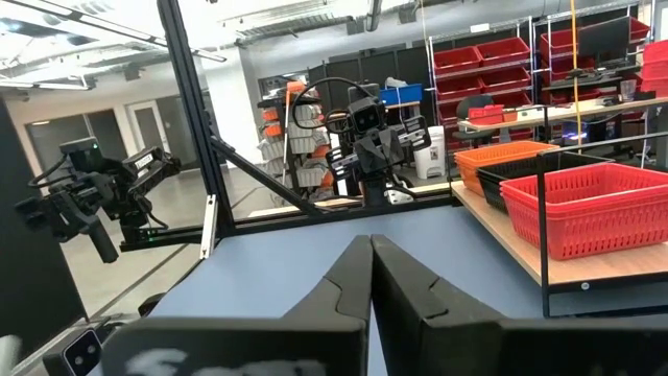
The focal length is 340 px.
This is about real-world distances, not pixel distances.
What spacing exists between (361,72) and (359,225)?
3.447 metres

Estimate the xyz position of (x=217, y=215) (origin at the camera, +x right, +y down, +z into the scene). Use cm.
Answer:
(-26.0, 5.9, 75.0)

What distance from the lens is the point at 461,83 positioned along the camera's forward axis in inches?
138.80

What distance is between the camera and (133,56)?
411.9 centimetres

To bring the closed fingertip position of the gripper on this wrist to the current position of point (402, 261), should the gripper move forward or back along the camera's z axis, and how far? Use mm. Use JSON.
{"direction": "back", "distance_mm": 27}

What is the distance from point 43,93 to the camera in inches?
154.24

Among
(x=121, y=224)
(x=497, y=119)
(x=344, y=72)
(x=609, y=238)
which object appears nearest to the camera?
(x=609, y=238)

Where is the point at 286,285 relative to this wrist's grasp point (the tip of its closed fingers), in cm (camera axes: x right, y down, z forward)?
(-8.3, 12.5, 39.5)

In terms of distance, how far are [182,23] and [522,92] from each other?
3616 millimetres

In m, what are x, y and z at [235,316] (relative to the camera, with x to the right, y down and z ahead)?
(-0.131, 0.169, 0.445)

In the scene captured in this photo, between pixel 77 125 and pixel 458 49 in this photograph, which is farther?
pixel 77 125

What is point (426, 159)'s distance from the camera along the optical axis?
3.443m

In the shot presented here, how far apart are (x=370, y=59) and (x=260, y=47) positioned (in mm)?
1731

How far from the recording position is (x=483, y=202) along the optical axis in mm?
576

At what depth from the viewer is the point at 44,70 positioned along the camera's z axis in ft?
12.890

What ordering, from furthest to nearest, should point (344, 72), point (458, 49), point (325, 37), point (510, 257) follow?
point (325, 37)
point (344, 72)
point (458, 49)
point (510, 257)

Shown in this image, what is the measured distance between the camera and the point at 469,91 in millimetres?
3501

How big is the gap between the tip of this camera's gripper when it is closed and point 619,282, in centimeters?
34.8

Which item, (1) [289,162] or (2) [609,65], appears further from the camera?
(2) [609,65]

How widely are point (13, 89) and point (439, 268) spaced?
5.171 meters

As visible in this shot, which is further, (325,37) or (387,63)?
(325,37)

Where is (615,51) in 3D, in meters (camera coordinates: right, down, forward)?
(2.504, -1.228, 2.985)

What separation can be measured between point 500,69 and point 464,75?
35.4 cm

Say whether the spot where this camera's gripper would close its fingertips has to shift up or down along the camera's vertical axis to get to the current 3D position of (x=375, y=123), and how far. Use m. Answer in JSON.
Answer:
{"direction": "up", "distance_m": 0.133}

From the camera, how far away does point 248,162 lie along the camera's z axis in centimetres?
73.3

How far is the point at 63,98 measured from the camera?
4004mm

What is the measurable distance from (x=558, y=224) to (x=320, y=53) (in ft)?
15.255
